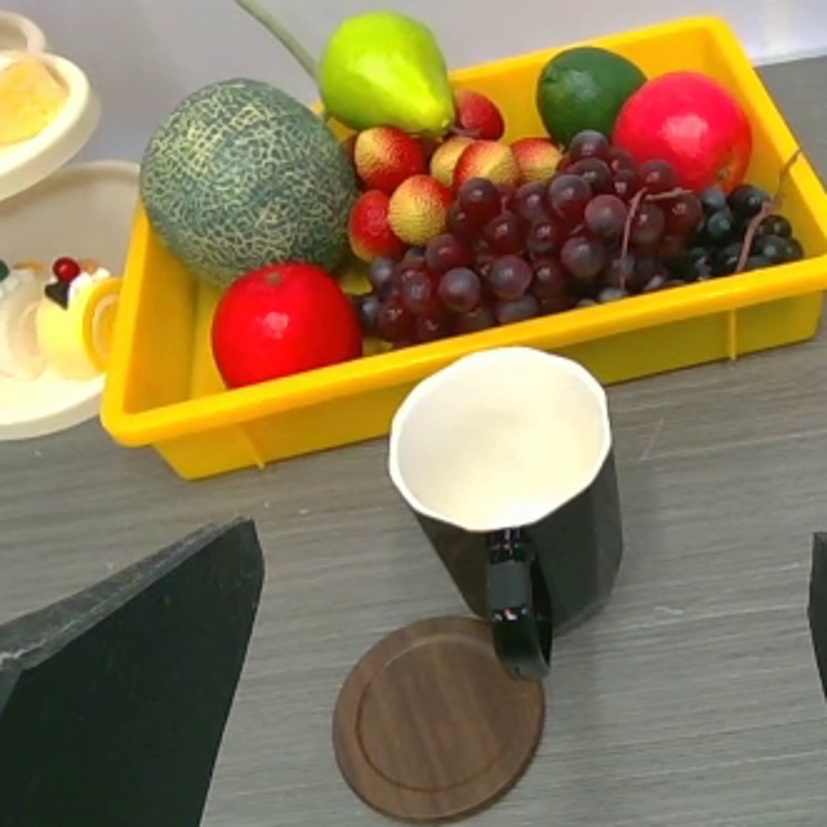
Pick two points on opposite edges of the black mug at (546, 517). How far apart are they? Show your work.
Actual size ~ 11.5 cm
Endpoints: (455, 364), (600, 606)
Size in the image = sqrt((600 - 455)**2 + (606 - 364)**2) = 282 px
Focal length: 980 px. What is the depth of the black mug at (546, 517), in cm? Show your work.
Distance = focal length * actual size / size in the image = 980 * 11.5 / 282 = 40.0 cm
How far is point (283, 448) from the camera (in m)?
0.502
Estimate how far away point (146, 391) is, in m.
0.497
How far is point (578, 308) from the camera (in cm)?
45.9
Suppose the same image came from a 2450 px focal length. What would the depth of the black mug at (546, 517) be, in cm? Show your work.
Distance = focal length * actual size / size in the image = 2450 * 11.5 / 282 = 99.9 cm
